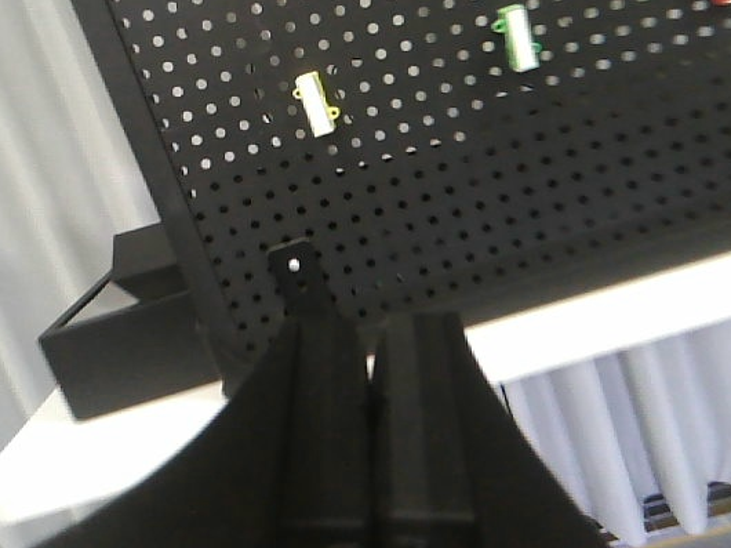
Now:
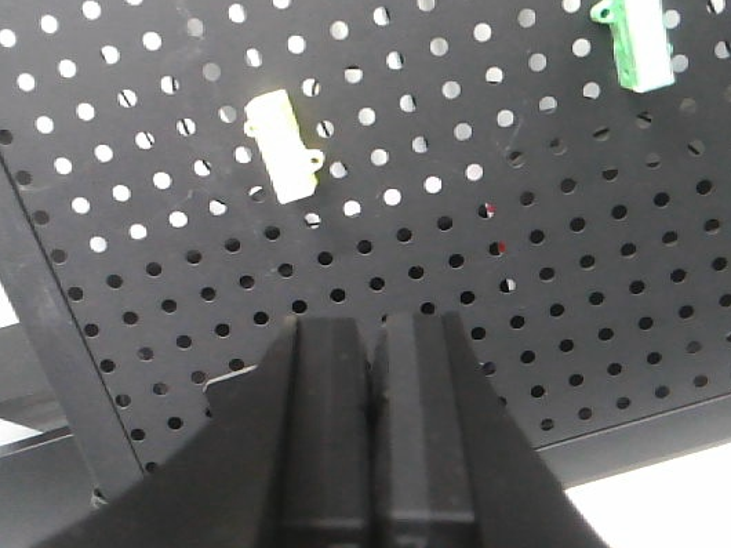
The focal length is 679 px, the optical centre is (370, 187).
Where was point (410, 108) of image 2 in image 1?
[390, 81]
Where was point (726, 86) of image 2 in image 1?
[574, 68]
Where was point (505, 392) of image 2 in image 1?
[451, 258]
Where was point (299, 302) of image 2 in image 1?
[325, 200]
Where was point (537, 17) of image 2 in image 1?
[461, 29]
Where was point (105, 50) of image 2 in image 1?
[213, 48]
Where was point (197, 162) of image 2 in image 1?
[265, 114]
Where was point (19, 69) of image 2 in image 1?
[164, 59]
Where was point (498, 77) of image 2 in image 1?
[440, 64]
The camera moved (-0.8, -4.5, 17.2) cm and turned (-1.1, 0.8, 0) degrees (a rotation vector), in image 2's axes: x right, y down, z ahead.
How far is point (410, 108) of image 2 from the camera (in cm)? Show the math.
Same point in image 1: (390, 81)
Lens distortion: small
Corrected for the turn = (390, 81) rotated by (1.1, -0.8, 0) degrees = (381, 68)
Parallax in y = 68 − 108 = -40 px
Pixels from centre = 68 − 187 = -119 px
Depth = (focal length × move down − pixels from centre × move ahead) ÷ parallax = (679 × (-4.5) − (-119) × 17.2) ÷ (-40) = (-3055.5 − (-2046.8)) ÷ (-40) = -1008.7 ÷ (-40) = 25.2 cm
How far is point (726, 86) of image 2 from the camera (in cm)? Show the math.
Same point in image 1: (574, 68)
Lens distortion: small
Corrected for the turn = (574, 68) rotated by (1.1, -0.8, 0) degrees = (564, 55)
Parallax in x = 564 − 726 = -162 px
Pixels from centre = 564 − 370 = 194 px
Depth = (focal length × move right − pixels from centre × move ahead) ÷ parallax = (679 × (-0.8) − 194 × 17.2) ÷ (-162) = (-543.2 − 3336.8) ÷ (-162) = -3880 ÷ (-162) = 24.0 cm
